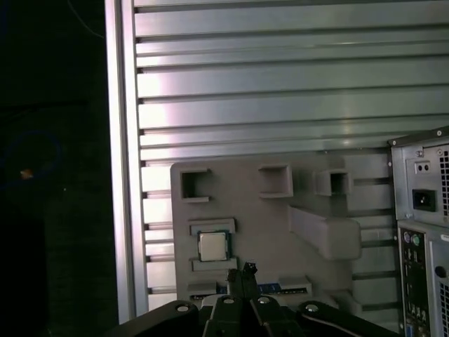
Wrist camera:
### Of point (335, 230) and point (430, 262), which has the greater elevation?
Of point (335, 230) and point (430, 262), point (335, 230) is higher.

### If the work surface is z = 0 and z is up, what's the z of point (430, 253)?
Measured up from the work surface, point (430, 253) is at 6.1 cm.

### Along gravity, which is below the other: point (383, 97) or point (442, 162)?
The one that's lower is point (383, 97).

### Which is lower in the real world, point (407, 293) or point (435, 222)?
The one that's lower is point (407, 293).

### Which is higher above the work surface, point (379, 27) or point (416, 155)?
The one that's higher is point (416, 155).

